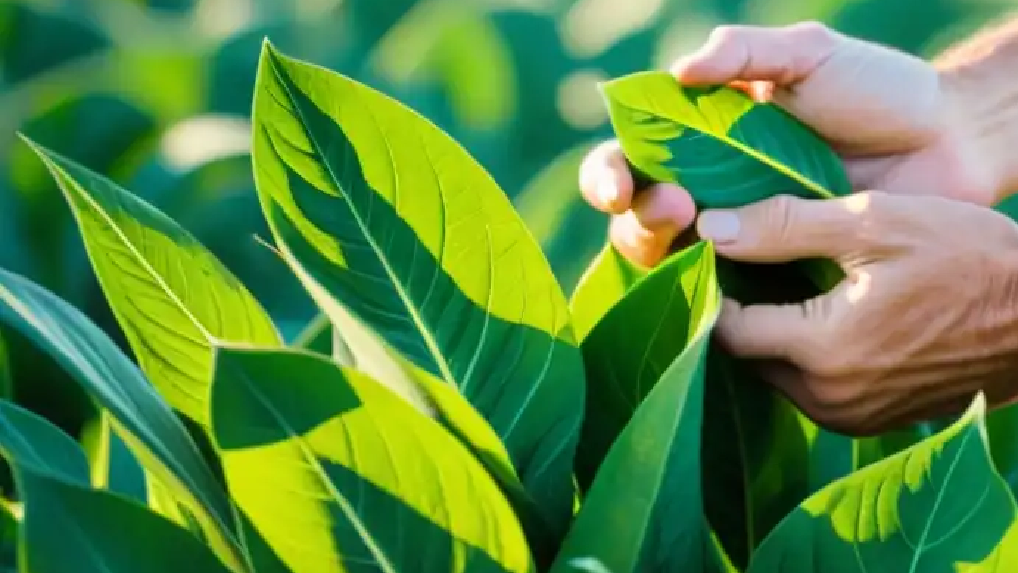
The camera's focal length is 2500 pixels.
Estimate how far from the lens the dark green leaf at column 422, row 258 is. It's roughly 105.7 cm from the lens.
